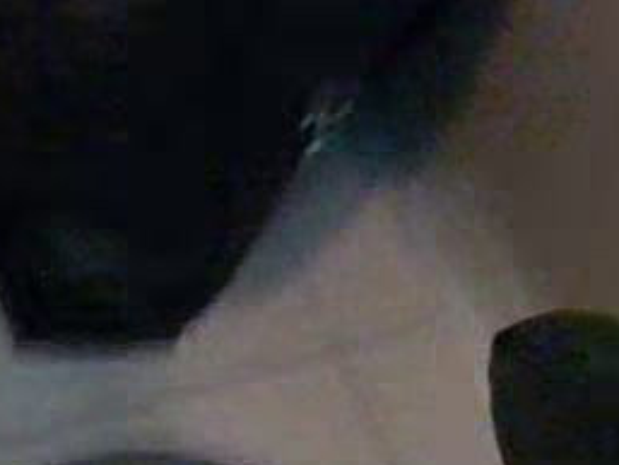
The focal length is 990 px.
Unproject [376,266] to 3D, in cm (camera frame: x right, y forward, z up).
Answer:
(5.2, 82.7, -2.9)

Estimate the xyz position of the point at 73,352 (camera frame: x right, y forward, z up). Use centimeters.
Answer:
(-18.0, 73.4, -9.3)

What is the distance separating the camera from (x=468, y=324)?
2.657ft

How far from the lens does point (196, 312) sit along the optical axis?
773mm

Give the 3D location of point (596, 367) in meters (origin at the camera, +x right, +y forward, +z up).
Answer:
(0.024, 0.091, -0.012)

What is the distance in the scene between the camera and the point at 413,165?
34.79 inches

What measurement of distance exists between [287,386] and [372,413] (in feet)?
0.213

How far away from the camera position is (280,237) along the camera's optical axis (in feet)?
2.712

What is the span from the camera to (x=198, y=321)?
769mm

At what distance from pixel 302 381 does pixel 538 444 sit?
0.664 meters

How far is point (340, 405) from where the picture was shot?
0.749m

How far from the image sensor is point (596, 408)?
88 mm

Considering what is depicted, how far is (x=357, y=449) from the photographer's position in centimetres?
73.1

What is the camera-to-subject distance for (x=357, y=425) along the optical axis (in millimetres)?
742
